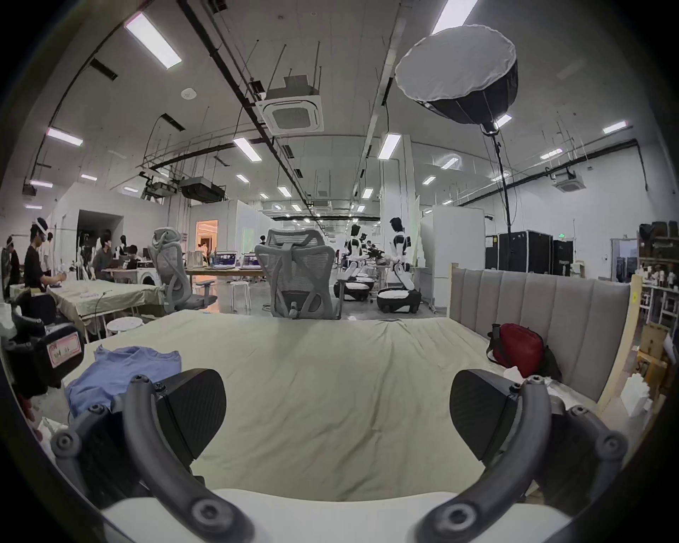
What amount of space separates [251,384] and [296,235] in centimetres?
82.2

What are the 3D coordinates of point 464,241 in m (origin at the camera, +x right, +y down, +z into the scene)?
(2.107, -0.514, 2.941)

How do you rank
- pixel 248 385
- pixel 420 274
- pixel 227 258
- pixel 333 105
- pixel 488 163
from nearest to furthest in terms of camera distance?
pixel 248 385 → pixel 227 258 → pixel 420 274 → pixel 333 105 → pixel 488 163

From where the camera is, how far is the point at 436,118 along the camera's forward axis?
4244 millimetres

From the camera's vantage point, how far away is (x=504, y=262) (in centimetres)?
339.2

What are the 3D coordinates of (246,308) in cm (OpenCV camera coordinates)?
(-160.1, 63.2, 320.6)

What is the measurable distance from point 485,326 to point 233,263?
2.49 m

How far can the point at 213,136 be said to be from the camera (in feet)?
14.14

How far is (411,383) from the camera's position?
0.56 metres

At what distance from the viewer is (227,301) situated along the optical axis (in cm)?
362.8

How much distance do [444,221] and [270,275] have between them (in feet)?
9.52

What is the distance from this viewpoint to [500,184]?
526.7cm

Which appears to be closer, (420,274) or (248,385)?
(248,385)

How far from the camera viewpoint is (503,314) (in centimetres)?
71.4

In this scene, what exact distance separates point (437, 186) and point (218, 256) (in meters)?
7.36

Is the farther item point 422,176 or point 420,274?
point 422,176

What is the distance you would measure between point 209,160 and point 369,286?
7.11 metres

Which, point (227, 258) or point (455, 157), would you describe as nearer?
point (227, 258)

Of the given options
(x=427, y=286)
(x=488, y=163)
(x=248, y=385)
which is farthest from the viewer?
(x=488, y=163)

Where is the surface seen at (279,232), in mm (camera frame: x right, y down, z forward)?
(-353, -230, 1139)

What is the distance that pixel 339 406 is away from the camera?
47.1cm

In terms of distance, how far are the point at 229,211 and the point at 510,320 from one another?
25.789 feet

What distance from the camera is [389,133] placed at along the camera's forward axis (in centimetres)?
336.2
